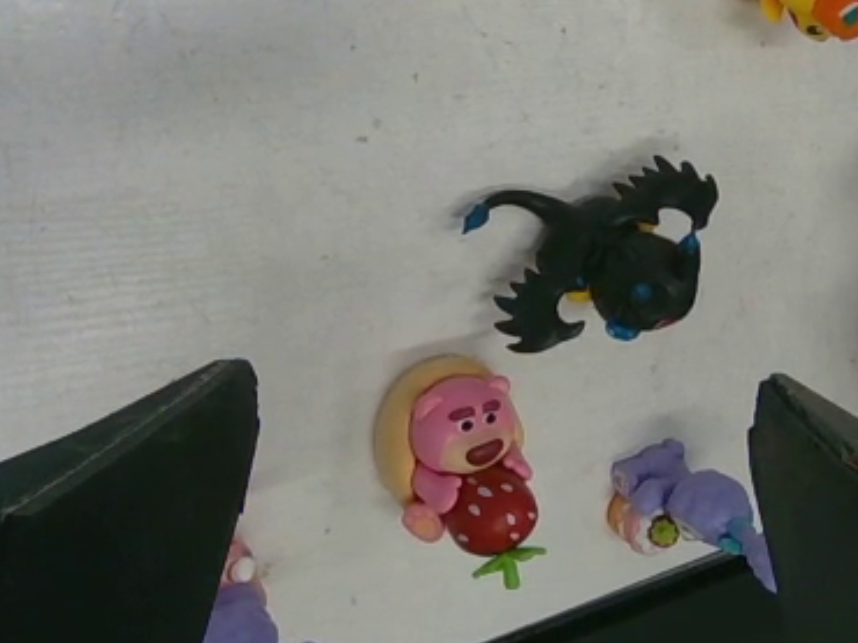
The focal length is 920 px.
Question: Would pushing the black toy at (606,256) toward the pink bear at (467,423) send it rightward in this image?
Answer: No

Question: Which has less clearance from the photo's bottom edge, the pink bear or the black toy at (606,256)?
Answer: The pink bear

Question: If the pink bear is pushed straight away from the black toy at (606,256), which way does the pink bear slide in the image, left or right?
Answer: Left

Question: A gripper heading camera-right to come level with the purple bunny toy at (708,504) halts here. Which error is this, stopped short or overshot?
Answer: Stopped short

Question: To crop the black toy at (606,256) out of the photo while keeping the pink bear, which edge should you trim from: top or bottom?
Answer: Top

